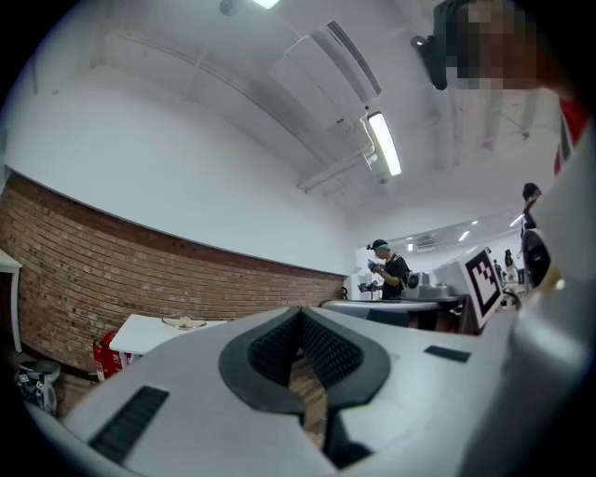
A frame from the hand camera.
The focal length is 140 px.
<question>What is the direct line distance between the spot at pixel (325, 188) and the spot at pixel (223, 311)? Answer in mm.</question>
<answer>approx 2812 mm</answer>
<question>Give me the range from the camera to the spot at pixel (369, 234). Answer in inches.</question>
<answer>The camera is 126.9 in from the spot at pixel (369, 234).</answer>
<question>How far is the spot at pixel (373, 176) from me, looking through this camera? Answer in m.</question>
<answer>It's 2.463 m away.</answer>
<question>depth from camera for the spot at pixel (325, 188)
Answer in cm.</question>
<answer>It's 290.8 cm away.</answer>
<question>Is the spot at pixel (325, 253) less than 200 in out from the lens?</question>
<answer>yes</answer>
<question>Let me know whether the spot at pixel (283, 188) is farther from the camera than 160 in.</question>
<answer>no</answer>
